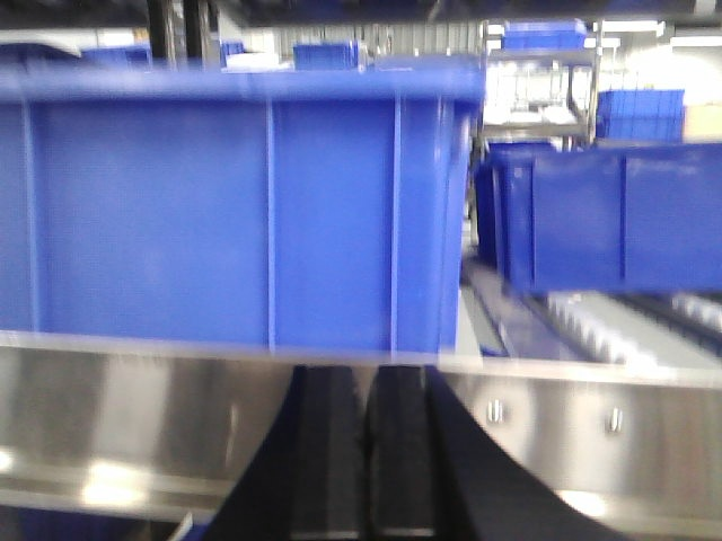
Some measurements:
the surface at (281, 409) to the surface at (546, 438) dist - 231 mm
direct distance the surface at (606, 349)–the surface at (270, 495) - 457 mm
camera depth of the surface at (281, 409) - 101 mm
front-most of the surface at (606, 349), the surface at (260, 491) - the surface at (260, 491)
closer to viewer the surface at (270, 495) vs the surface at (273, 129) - the surface at (270, 495)
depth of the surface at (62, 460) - 319 mm
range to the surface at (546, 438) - 293 mm
